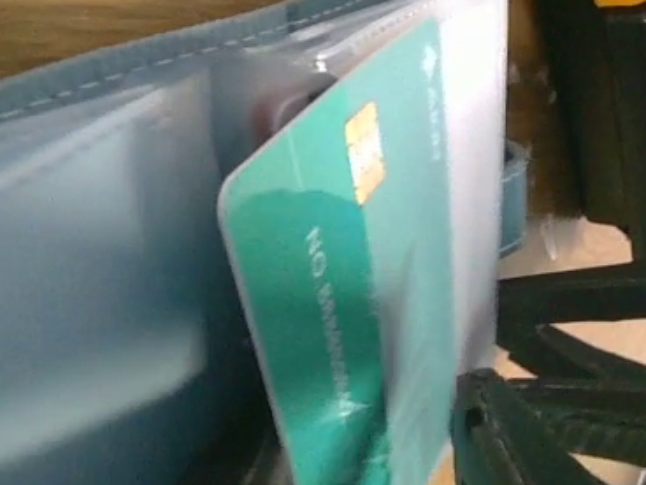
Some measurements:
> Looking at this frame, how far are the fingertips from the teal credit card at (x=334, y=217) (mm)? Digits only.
33
